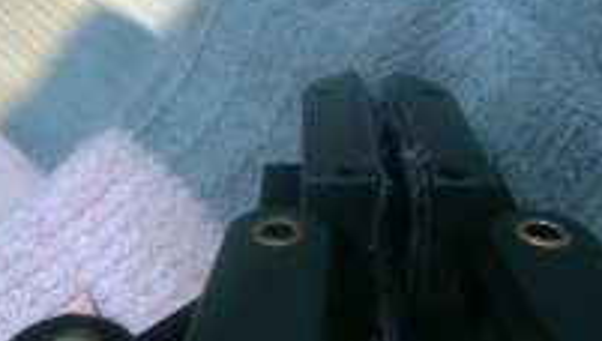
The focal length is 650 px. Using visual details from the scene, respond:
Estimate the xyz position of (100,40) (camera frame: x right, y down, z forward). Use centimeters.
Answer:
(-7.5, -4.9, 24.2)

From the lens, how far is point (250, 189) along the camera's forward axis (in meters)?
0.11

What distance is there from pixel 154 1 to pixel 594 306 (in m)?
0.24

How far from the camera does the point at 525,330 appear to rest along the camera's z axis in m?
0.06

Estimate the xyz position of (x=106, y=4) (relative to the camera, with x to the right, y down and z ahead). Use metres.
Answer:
(-0.080, -0.069, 0.263)

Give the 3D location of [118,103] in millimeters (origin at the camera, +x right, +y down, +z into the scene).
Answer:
(-64, -24, 229)

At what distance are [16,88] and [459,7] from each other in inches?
7.47

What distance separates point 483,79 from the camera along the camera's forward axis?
0.11 meters

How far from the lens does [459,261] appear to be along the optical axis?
74mm

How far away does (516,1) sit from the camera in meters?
0.11

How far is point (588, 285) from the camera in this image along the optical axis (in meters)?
0.06

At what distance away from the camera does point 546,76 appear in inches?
4.23

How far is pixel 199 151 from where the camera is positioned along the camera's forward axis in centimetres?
11.5

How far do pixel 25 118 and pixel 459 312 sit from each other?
0.19 meters

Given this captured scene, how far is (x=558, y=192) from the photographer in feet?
0.35
